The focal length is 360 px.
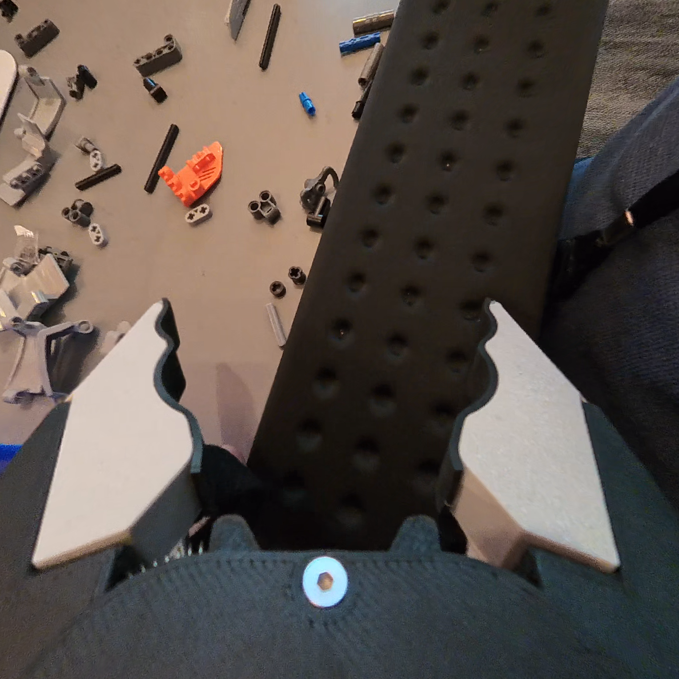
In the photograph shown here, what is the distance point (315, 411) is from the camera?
14.6 cm

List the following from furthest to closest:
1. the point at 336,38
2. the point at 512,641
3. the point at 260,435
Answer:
the point at 336,38
the point at 260,435
the point at 512,641

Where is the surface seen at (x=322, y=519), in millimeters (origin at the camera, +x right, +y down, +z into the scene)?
(-7, 68, 137)

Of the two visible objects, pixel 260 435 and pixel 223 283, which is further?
pixel 223 283

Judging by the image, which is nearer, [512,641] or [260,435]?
[512,641]

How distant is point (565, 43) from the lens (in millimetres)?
163

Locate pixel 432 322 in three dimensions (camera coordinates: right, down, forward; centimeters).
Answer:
(3.7, -0.7, 14.6)

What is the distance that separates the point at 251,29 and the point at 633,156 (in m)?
0.233

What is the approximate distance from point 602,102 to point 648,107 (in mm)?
1126

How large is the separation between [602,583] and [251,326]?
0.159 m

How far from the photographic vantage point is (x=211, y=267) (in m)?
0.194

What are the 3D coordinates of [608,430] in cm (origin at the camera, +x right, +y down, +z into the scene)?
(5.7, 1.9, 7.8)

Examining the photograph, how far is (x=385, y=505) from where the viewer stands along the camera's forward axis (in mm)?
135

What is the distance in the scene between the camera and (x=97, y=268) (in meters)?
0.207

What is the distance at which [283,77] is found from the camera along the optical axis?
0.215m

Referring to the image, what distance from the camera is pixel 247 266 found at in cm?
19.1

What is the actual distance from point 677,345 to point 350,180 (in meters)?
0.137

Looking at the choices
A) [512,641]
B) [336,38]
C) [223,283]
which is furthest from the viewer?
[336,38]

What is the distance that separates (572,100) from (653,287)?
91 millimetres

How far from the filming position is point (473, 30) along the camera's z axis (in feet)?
0.568

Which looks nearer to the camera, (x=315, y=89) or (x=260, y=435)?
(x=260, y=435)

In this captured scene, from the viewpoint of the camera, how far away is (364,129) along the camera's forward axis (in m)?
0.172

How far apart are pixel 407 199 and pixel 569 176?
6.7cm
